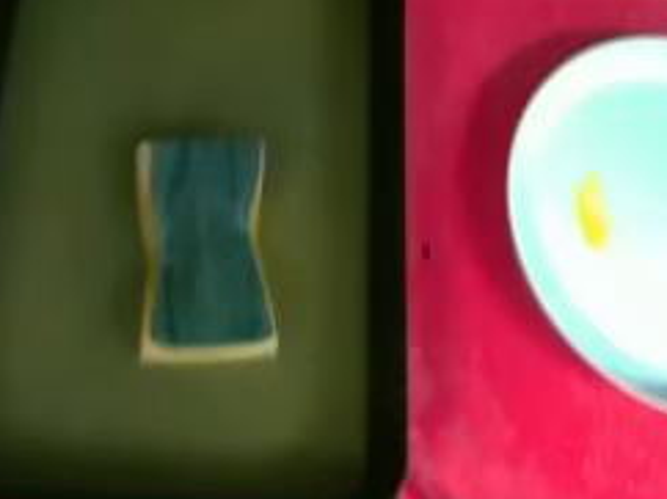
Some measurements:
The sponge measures 4.4 cm across.
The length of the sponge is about 9.4 cm.
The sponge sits 38.0 cm from the camera.
